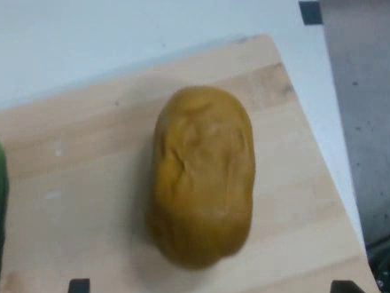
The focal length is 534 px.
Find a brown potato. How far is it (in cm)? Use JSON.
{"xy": [202, 173], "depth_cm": 25.8}
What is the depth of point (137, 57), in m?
0.340
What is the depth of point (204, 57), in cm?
33.2
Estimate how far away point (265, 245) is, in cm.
30.4
